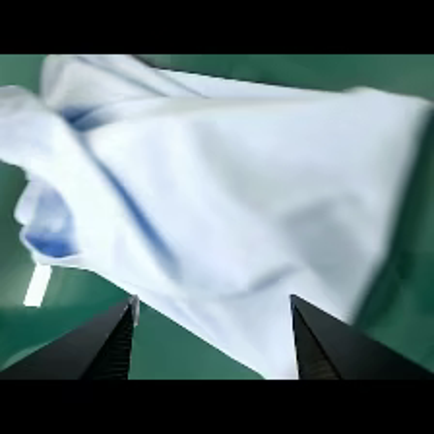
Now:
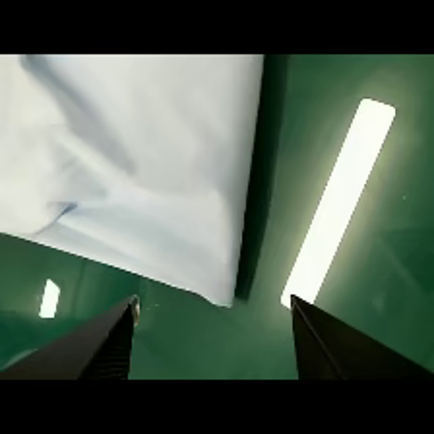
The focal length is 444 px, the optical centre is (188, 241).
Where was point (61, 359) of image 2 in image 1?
on the gripper
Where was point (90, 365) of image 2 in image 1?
on the gripper
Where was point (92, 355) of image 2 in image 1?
on the gripper
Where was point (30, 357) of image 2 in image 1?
on the gripper
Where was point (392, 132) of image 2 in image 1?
out of view
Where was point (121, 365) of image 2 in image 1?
on the gripper
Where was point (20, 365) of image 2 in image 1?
on the gripper
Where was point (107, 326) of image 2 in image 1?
on the gripper
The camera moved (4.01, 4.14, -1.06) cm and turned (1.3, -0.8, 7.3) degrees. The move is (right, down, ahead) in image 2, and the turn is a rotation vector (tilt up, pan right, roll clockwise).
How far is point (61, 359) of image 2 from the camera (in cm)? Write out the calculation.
Same point in image 1: it moves with the camera, so can't triangulate
Depth by eye ≈ 11.2 cm
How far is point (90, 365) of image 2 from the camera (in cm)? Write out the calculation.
Same point in image 1: it moves with the camera, so can't triangulate
Depth by eye ≈ 12.0 cm
